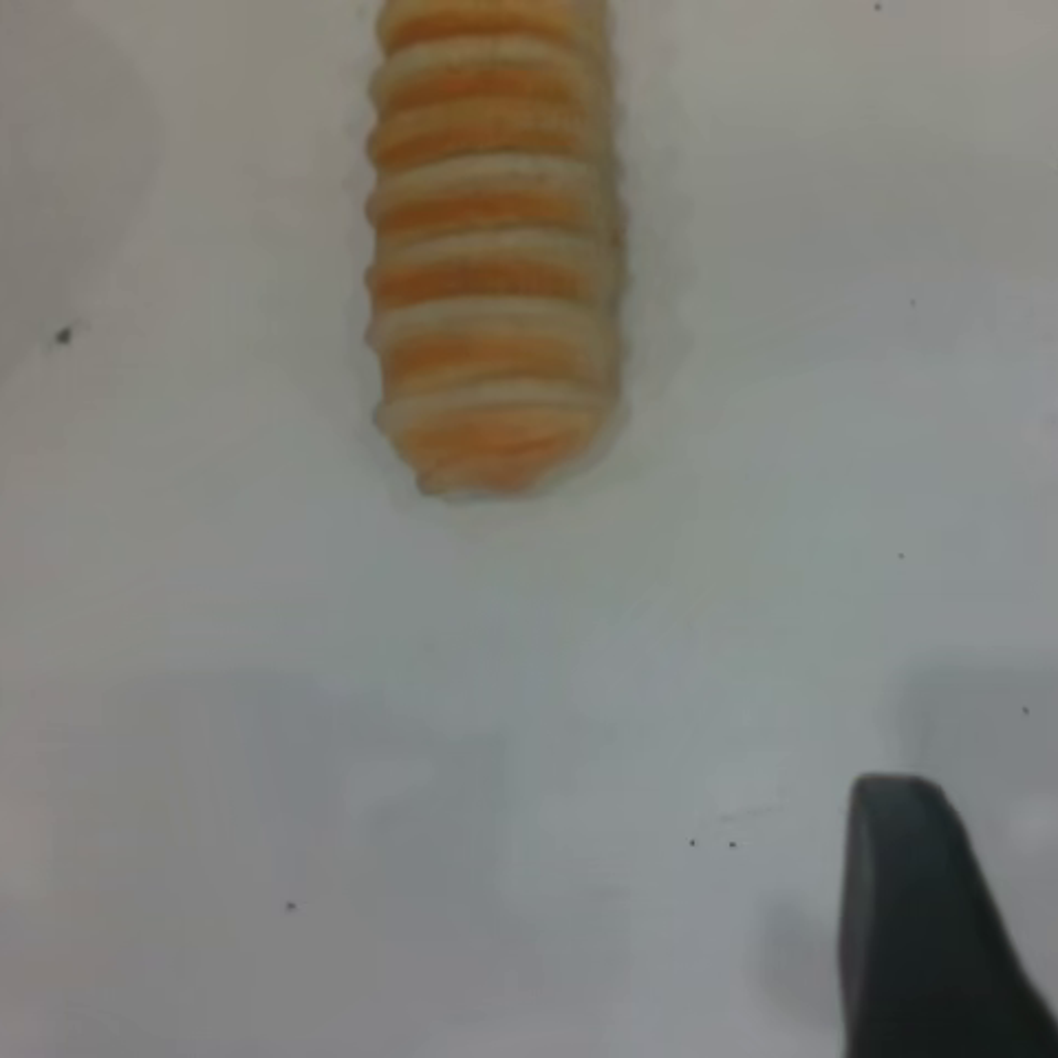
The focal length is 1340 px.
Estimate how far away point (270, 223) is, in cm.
37.6
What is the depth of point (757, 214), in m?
0.352
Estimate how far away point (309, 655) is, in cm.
35.4
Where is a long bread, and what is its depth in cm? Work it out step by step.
Position in the image: (490, 245)
Endpoints: (375, 247), (624, 247)
Size in the image = 624 - 375 = 249 px
Actual size ≈ 6.3 cm
Distance from the camera = focal length × actual size / size in the image = 1340 × 6.3 / 249 = 33.9 cm
